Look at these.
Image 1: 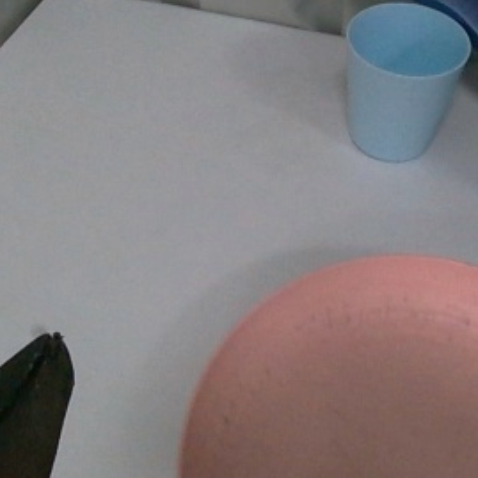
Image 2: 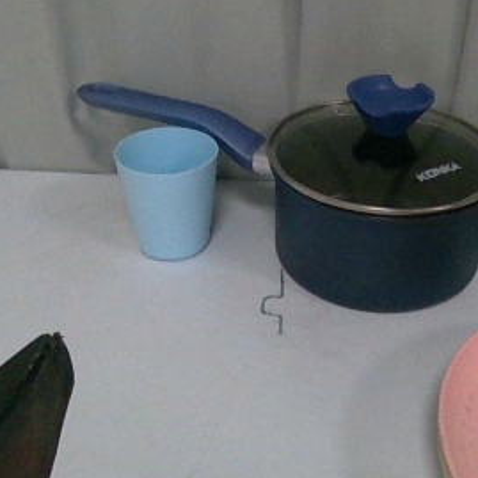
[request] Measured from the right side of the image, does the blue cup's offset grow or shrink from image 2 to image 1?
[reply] shrink
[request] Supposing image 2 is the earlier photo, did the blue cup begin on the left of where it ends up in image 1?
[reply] yes
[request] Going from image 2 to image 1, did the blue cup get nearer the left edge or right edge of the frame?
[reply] right edge
